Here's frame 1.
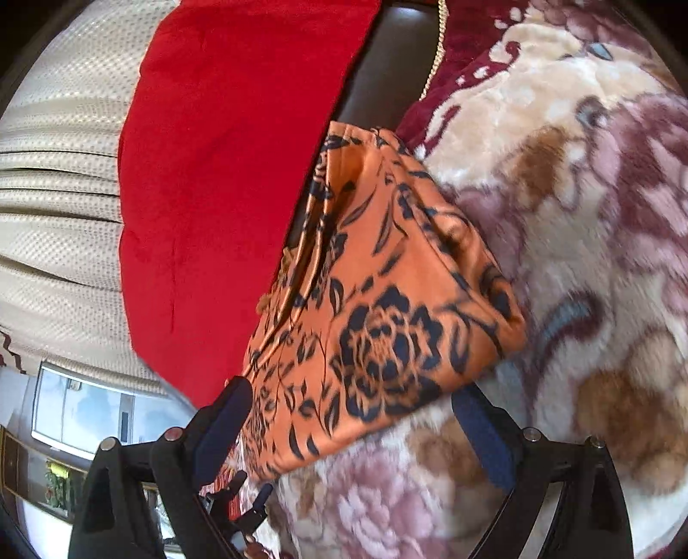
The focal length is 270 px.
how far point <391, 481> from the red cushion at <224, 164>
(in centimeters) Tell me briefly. Straight line: 44.6 cm.
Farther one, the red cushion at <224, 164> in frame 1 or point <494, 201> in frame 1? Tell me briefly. The red cushion at <224, 164> in frame 1 is farther.
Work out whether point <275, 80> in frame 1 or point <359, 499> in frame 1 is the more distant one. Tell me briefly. That would be point <275, 80> in frame 1.
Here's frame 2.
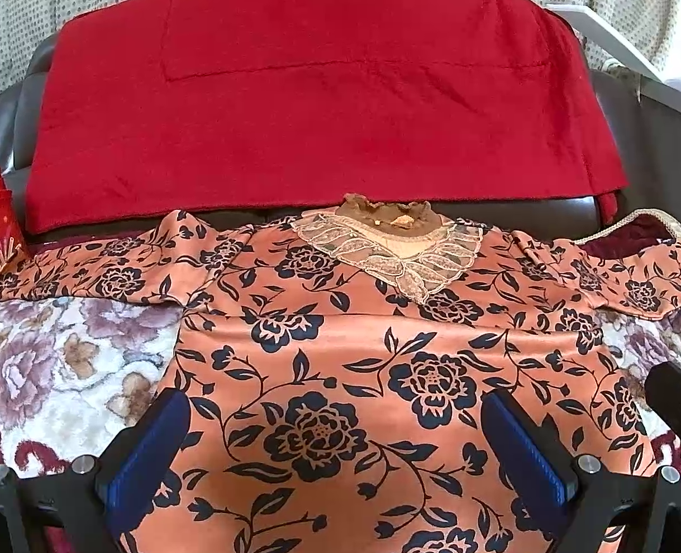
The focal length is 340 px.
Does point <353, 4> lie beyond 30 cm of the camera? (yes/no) yes
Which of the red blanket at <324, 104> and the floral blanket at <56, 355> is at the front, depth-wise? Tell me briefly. The floral blanket is closest.
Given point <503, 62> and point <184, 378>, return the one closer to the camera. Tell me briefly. Point <184, 378> is the nearer one.
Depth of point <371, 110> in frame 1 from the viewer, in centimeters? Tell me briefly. Around 25.9 cm.
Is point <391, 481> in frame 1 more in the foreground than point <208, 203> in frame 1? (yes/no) yes
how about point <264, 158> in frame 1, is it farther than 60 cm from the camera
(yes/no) no
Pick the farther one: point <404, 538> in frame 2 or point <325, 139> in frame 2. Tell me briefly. Farther: point <325, 139> in frame 2
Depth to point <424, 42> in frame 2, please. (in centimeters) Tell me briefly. Maybe 49.8 cm.
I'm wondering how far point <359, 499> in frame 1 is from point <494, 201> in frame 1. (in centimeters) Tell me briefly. approx 20.1 cm
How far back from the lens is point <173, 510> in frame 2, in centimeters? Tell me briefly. Somewhere near 19.0 cm.
